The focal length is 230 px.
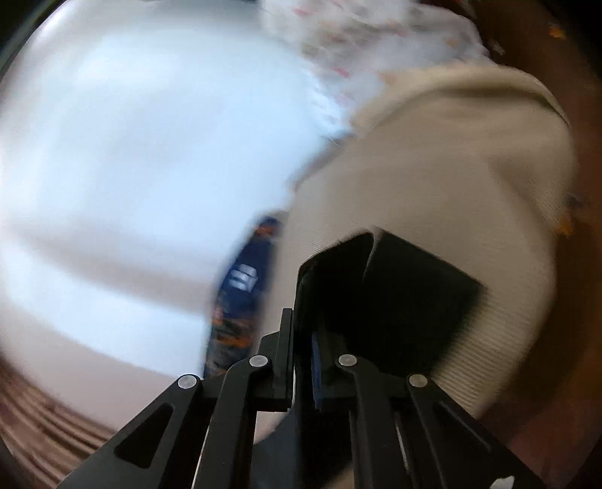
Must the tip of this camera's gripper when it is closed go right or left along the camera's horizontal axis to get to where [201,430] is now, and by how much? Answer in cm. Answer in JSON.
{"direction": "left", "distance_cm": 3.3}

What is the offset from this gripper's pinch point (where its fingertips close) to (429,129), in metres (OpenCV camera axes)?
(0.146, -0.179, 0.074)

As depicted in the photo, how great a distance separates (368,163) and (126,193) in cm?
79.2

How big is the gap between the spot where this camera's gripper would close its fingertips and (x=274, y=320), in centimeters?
41.0

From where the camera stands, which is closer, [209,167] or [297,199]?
[297,199]

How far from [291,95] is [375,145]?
59.7cm

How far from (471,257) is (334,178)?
28.8 cm

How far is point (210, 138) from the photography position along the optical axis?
66.1 cm

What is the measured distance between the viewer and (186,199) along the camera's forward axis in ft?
2.279

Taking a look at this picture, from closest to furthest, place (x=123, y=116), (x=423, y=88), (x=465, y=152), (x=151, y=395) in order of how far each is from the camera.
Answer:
(x=465, y=152)
(x=423, y=88)
(x=123, y=116)
(x=151, y=395)

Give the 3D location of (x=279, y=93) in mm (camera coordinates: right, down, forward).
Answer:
(-69, -564, 665)

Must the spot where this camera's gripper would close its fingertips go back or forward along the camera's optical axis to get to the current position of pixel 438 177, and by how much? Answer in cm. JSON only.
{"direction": "forward", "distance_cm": 2.7}

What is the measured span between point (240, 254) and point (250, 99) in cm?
53.7

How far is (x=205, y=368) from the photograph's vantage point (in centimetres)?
78.1

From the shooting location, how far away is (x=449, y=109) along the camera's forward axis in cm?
21.4

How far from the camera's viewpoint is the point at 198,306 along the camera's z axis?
2.606 feet

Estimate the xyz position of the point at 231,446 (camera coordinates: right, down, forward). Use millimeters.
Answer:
(-17, 47, 41)

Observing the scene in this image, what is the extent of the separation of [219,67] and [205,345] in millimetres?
1060

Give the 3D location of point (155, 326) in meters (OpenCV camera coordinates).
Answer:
(-0.574, 0.286, 0.770)

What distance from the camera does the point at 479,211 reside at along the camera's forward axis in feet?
0.381

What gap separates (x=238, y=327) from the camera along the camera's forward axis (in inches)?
26.37

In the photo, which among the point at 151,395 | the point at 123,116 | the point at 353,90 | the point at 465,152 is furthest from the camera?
the point at 151,395

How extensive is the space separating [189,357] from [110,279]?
0.462 metres

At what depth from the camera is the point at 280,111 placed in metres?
0.685

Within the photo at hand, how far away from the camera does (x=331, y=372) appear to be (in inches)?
2.97

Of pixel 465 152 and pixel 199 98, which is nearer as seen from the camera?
pixel 465 152
